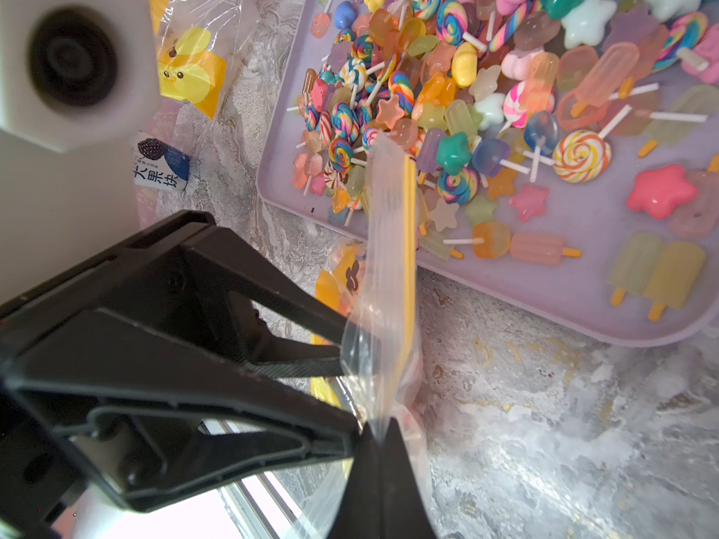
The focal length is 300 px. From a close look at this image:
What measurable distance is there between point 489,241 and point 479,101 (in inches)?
3.31

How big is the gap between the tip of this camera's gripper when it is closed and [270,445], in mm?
33

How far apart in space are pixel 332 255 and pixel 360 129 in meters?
0.099

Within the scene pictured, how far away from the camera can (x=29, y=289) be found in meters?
0.098

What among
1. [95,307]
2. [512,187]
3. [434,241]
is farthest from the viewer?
[434,241]

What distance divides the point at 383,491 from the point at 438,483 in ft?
0.536

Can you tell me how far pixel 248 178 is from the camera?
39.9 cm

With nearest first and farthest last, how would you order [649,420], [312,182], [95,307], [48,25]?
[48,25] → [95,307] → [649,420] → [312,182]

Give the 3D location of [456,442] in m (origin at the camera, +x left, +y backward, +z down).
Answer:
(-0.063, -0.195, 0.104)

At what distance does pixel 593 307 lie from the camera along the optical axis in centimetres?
15.2

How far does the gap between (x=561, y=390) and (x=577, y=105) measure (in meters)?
0.142

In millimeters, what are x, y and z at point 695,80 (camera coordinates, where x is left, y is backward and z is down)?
(-160, -134, -84)

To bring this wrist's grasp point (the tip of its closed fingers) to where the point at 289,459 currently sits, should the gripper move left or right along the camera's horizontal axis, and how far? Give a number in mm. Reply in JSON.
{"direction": "left", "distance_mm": 27}

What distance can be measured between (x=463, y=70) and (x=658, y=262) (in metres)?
0.147

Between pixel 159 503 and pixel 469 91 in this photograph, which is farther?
pixel 469 91

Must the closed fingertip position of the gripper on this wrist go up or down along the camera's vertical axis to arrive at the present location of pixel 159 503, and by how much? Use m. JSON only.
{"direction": "down", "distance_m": 0.022}

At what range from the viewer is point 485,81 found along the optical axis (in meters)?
0.184

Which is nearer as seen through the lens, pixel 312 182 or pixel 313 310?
pixel 313 310

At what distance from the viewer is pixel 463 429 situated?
7.58 inches

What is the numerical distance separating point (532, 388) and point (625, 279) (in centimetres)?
7.3

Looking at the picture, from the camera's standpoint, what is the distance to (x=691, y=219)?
0.130 meters

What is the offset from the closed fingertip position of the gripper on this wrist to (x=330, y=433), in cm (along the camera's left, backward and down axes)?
(1.4, 1.1, -0.7)

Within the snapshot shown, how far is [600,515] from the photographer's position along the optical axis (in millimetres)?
146

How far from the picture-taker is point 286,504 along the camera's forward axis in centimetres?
28.8

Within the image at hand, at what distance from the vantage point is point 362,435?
86 millimetres

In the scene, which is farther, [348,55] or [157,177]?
[157,177]

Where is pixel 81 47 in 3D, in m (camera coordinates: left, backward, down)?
(0.063, -0.072, -0.047)
